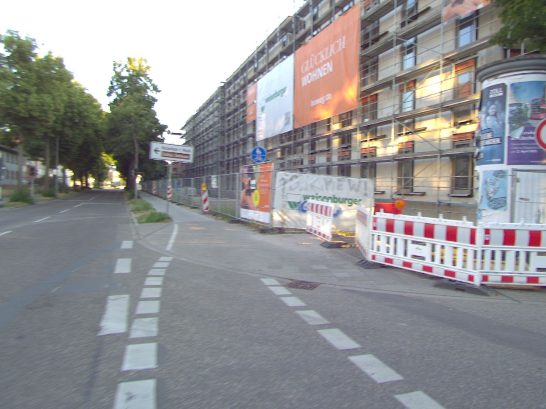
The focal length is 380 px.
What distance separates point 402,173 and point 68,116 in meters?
37.7

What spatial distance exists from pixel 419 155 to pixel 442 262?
1174 centimetres

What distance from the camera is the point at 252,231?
12422mm

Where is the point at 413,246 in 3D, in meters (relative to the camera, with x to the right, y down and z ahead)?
(3.52, 1.00, 9.42)

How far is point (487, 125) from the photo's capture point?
27.0 feet

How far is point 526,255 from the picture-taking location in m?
7.15

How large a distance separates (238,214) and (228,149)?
39.3m

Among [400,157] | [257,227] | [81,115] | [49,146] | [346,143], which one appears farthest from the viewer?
[49,146]

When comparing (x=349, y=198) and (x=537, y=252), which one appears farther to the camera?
(x=349, y=198)

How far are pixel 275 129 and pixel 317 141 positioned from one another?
6.02 m

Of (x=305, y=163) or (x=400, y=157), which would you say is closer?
(x=400, y=157)

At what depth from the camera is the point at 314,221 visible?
1129 cm

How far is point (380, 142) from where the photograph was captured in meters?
21.9

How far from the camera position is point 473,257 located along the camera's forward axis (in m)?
6.83

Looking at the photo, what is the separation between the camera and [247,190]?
14.4m

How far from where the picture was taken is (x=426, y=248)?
346 inches

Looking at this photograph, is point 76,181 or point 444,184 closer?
point 444,184

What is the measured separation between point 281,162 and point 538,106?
93.4 ft

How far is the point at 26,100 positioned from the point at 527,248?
31.5 m

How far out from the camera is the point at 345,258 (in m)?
8.22

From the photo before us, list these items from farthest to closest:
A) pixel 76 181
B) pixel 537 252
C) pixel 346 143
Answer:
pixel 76 181, pixel 346 143, pixel 537 252

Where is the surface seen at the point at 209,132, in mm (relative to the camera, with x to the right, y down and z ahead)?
(-11107, -12193, 65562)

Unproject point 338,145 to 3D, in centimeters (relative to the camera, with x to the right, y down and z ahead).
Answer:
(453, -389, 2570)
